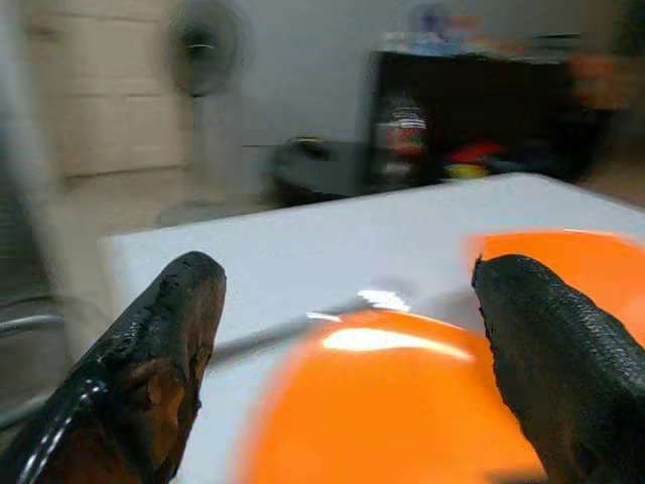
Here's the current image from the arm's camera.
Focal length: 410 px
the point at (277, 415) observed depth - 0.230 meters.
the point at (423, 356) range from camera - 0.280 meters.
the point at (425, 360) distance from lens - 0.277 meters.
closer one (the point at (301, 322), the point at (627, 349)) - The point at (627, 349).
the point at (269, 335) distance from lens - 0.302 meters.
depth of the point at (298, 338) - 0.298 meters.
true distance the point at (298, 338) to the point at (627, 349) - 0.251 meters.
